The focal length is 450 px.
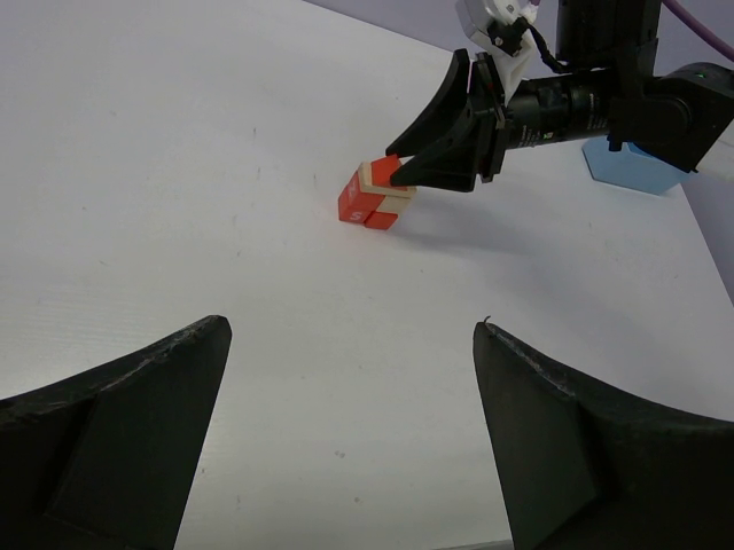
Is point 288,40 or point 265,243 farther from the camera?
point 288,40

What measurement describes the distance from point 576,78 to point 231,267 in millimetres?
348

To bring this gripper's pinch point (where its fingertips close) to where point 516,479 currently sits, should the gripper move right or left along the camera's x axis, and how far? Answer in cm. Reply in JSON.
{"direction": "right", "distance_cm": 4.2}

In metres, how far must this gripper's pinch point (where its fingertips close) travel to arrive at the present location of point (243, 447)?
0.27

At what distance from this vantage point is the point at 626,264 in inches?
26.74

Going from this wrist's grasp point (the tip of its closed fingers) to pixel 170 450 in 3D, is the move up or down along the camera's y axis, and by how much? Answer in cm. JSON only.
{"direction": "down", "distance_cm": 2.5}

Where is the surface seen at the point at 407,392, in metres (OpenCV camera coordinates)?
(0.041, 0.113, 0.451)

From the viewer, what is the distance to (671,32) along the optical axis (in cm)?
74.0

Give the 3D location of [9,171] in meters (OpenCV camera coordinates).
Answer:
(-0.313, -0.095, 0.390)

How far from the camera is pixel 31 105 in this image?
42.2 centimetres

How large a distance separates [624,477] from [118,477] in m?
0.09

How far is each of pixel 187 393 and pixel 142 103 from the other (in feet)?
1.49

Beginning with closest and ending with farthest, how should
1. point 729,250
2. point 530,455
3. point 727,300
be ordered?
1. point 530,455
2. point 727,300
3. point 729,250

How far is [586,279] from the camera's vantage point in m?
0.63

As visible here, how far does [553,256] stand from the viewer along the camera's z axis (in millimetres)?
621

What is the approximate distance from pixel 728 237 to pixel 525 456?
3.084 feet

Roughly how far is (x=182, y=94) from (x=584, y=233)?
0.57 meters

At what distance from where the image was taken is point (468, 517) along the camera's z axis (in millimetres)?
423

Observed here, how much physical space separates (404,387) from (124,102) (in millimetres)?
410

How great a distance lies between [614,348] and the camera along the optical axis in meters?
0.59

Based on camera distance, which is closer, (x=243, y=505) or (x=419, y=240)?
(x=243, y=505)

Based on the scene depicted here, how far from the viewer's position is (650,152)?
0.35 metres

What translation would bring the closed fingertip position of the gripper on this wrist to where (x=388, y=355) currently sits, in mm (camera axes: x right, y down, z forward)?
(28, 61, 310)

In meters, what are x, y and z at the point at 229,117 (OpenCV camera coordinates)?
(-0.154, -0.182, 0.505)

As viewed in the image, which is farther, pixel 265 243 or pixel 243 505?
pixel 265 243

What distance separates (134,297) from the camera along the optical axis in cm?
38.7

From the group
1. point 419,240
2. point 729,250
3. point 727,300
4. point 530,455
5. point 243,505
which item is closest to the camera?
point 530,455
